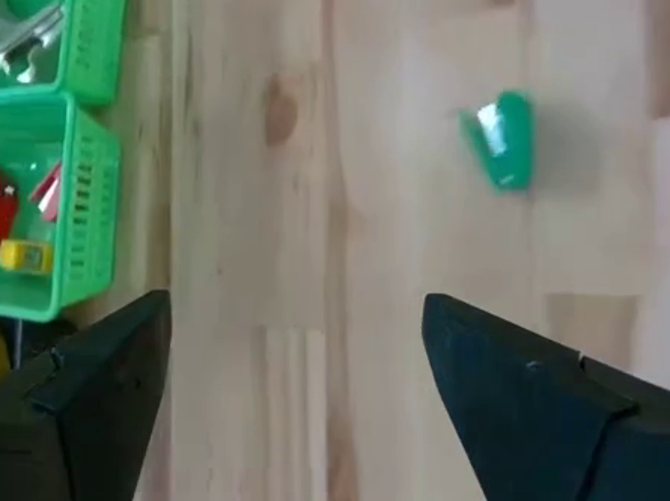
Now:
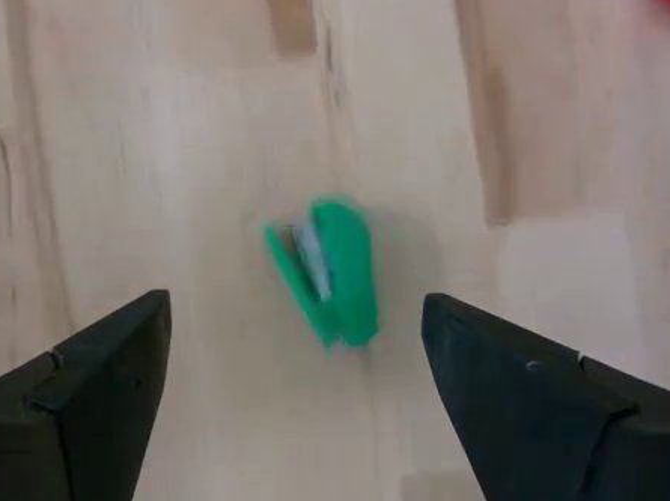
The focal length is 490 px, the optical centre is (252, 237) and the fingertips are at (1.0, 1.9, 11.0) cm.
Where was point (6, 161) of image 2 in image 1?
[314, 79]
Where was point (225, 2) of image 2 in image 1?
out of view
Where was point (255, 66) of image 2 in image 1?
[471, 14]
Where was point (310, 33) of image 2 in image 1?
out of view
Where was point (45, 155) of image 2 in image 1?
[335, 74]
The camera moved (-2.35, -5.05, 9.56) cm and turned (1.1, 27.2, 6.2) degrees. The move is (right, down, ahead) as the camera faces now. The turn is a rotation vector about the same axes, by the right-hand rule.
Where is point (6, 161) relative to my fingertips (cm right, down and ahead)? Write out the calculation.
Same point in image 1: (314, 79)
Lens distortion: small
With the camera's turn undone = (314, 79) rotated by (-1.1, -27.2, -6.2) degrees = (56, 87)
Parallax in y = 87 - 161 = -74 px
Pixels from centre = 87 - 237 = -150 px
Depth = (focal length * move down - pixels from centre * move ahead) / parallax = (490 * (-5.05) - (-150) * 9.56) / (-74) = (-2474.5 - (-1434)) / (-74) = -1040.5 / (-74) = 14.1 cm
Right of the camera = (x - centre x) * depth / focal length = (6 - 252) * 14.1 / 490 = -7.1 cm
Down from the camera = (y - centre y) * depth / focal length = (161 - 237) * 14.1 / 490 = -2.2 cm
Offset = (right, down, depth) - fingertips = (-7.1, -2.2, 14.1) - (1.0, 1.9, 11.0) = (-8.1, -4.1, 3.1) cm
If I closed now, would that point be between the fingertips? no
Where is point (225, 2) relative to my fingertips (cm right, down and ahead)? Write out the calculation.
Same point in image 1: out of view, so can't triangulate
Estimated depth: about 14.3 cm
Right of the camera = (x - centre x) * depth / focal length = (225 - 252) * 14.3 / 490 = -0.8 cm
Down from the camera = (y - centre y) * depth / focal length = (2 - 237) * 14.3 / 490 = -6.9 cm
Offset = (right, down, depth) - fingertips = (-0.8, -6.9, 14.3) - (1.0, 1.9, 11.0) = (-1.8, -8.8, 3.3) cm
If I closed now, would that point be between the fingertips? no
